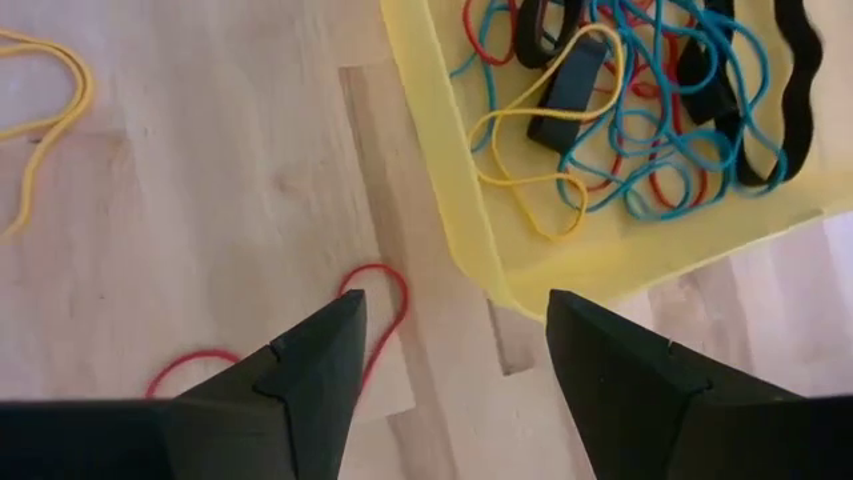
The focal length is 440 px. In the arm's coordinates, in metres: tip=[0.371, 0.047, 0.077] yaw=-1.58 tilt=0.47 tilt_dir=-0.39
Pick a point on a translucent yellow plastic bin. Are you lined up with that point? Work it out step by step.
Translucent yellow plastic bin: pixel (623, 254)
Where the gripper would land: (411, 294)
Offset right in the image ≈ 0.110 m
Offset up in the image ≈ 0.020 m
Image right, in the arm's axes = (cos(yaw), sin(yaw)) = (cos(-1.58), sin(-1.58)) = (-0.009, -1.000)
Image up, in the arm's axes = (-sin(yaw), cos(yaw)) = (1.000, -0.009)
Move = offset right · image right + offset up · image up = 0.110 · (-0.009, -1.000) + 0.020 · (1.000, -0.009) = (0.019, -0.110) m
Goal = tip + move = (0.371, 0.047) + (0.019, -0.110) = (0.390, -0.063) m
Length of the move = √(0.019² + (-0.110)²) = 0.112 m
Lined up (within 0.02 m)? 0.112 ≥ 0.02, so no
